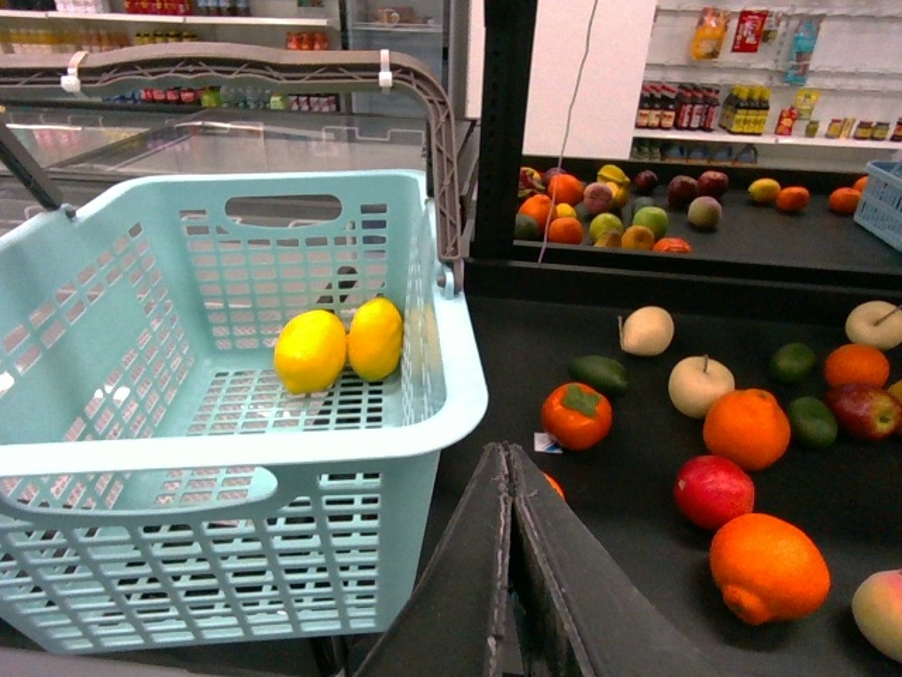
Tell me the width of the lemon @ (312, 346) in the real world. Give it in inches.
approximately 2.5in
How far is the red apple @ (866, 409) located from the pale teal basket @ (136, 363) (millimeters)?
approximately 846mm
